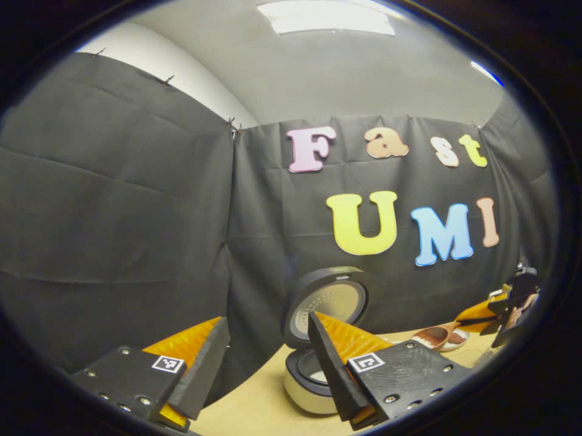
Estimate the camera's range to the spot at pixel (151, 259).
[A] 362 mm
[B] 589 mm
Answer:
[B] 589 mm
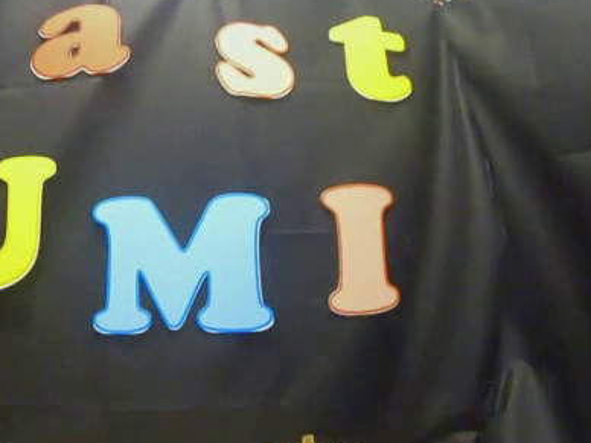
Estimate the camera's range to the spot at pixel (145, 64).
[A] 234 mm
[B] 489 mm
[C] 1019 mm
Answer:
[C] 1019 mm
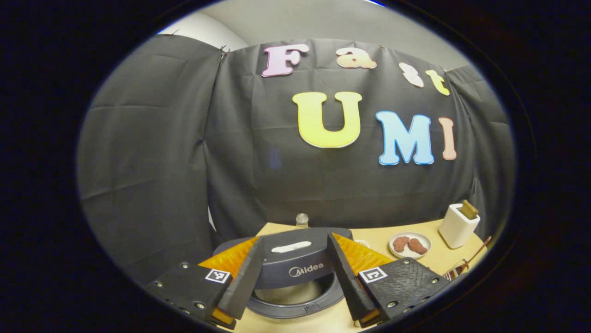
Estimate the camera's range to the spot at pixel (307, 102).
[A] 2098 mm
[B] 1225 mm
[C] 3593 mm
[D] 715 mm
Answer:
[D] 715 mm
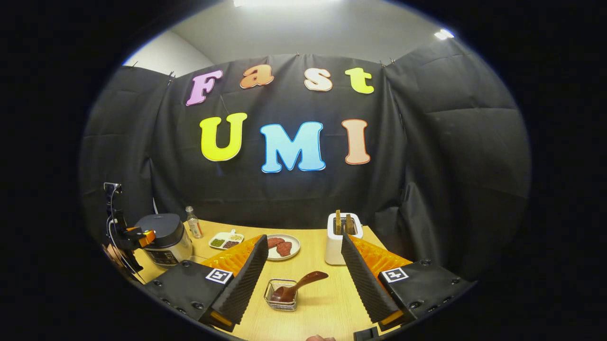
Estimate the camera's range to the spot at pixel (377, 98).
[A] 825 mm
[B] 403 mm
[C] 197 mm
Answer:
[A] 825 mm
